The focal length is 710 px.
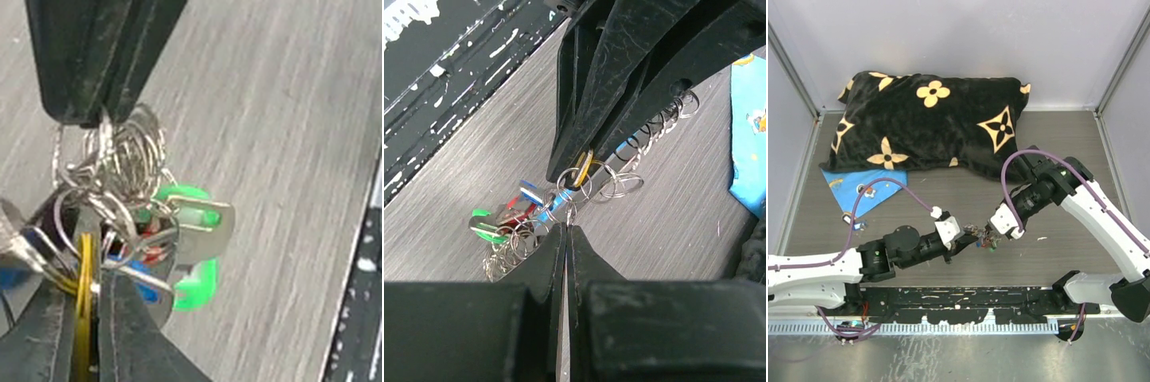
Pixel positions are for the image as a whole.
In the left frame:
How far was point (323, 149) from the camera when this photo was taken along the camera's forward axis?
1.434 ft

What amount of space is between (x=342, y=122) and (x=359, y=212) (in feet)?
0.216

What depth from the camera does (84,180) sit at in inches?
6.02

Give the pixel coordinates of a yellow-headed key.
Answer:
[89,312]

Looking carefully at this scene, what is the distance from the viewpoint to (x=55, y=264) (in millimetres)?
137

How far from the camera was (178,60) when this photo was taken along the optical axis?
0.468 metres

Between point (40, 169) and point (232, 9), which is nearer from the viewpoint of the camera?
point (40, 169)

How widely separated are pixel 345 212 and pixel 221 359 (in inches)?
4.51

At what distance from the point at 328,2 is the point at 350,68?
0.062 meters

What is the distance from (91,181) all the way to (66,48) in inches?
1.40

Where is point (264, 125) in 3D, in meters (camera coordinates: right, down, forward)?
(0.044, -0.039, 0.443)

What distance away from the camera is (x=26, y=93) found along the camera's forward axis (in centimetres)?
44.2

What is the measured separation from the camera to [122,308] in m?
0.118

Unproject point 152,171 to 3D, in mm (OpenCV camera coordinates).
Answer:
(-10, -5, 172)

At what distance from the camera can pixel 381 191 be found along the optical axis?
423mm

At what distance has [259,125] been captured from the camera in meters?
0.443
